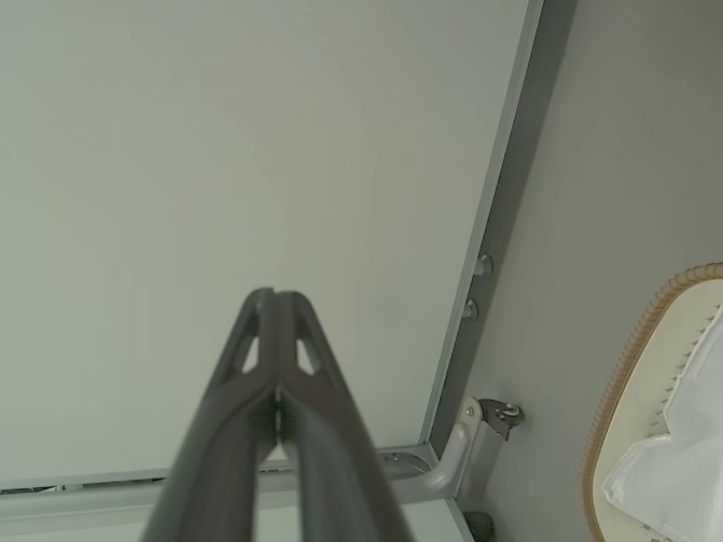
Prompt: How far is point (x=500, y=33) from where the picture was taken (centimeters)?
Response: approximately 72.2 cm

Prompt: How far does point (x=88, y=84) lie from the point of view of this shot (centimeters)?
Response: approximately 57.8 cm

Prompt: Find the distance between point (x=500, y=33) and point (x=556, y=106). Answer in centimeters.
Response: approximately 17.1 cm

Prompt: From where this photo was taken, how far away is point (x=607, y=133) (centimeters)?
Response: approximately 74.7 cm

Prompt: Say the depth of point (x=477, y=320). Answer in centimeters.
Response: approximately 101.7 cm

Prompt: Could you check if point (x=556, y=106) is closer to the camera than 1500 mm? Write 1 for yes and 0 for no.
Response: 1

